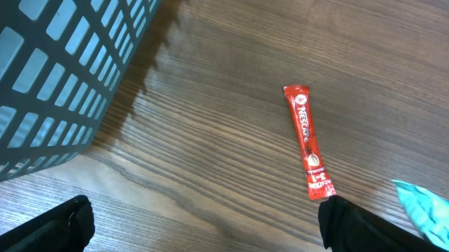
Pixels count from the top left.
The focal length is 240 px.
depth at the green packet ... 0.33 meters
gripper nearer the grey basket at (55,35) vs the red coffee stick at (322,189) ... the grey basket
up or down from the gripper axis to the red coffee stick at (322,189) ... down
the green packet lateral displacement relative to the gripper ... right by 0.29 meters
